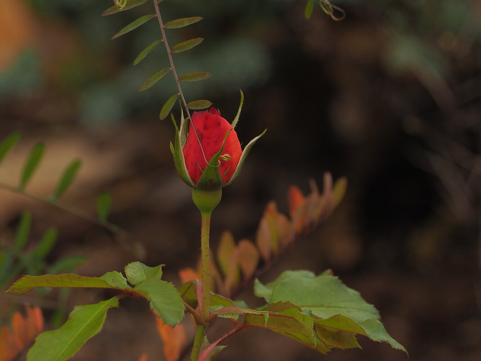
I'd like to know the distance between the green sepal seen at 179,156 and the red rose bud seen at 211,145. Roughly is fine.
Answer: 1 cm.
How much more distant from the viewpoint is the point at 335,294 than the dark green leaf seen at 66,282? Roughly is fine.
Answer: 4 cm.
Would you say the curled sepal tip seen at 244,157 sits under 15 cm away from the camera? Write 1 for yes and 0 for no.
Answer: 0
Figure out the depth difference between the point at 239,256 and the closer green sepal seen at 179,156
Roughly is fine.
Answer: 10 cm.
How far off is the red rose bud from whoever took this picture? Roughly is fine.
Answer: 27 cm.
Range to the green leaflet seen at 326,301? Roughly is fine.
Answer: 29 cm.
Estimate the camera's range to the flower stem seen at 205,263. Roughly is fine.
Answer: 27 cm.
